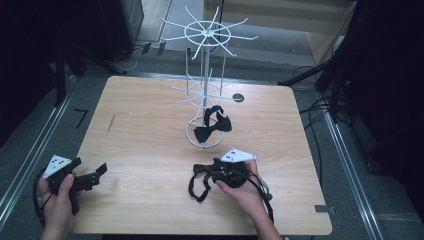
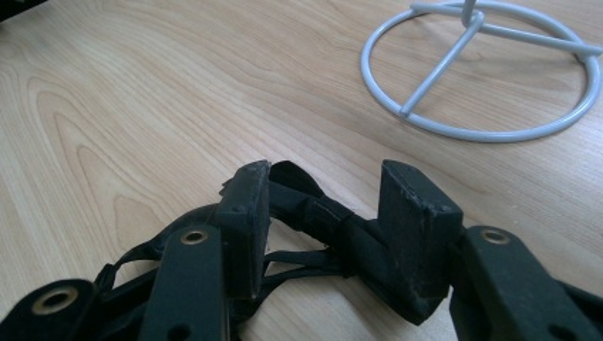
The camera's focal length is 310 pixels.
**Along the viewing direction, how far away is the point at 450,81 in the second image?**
About 19.0 centimetres.

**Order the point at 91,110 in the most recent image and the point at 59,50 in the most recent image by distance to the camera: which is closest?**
That would be the point at 91,110 in the most recent image.

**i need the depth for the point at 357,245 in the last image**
Approximately 11.3 centimetres.

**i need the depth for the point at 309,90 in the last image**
Roughly 20.2 centimetres.

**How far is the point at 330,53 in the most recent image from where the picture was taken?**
Estimated at 22.2 centimetres.

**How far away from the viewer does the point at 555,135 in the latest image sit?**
15.9 centimetres.

